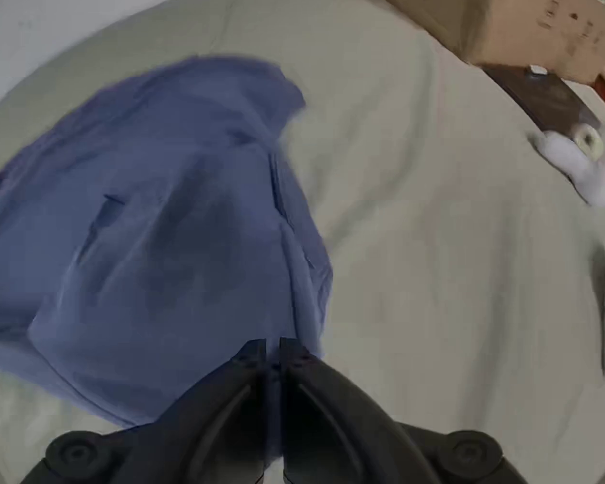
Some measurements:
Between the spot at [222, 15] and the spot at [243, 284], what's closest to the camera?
spot at [243, 284]
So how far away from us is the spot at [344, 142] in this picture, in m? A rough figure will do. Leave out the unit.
0.23
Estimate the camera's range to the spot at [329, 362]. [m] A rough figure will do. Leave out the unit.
0.17
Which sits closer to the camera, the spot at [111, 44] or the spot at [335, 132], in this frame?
spot at [335, 132]
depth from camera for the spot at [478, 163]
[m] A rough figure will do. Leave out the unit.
0.23
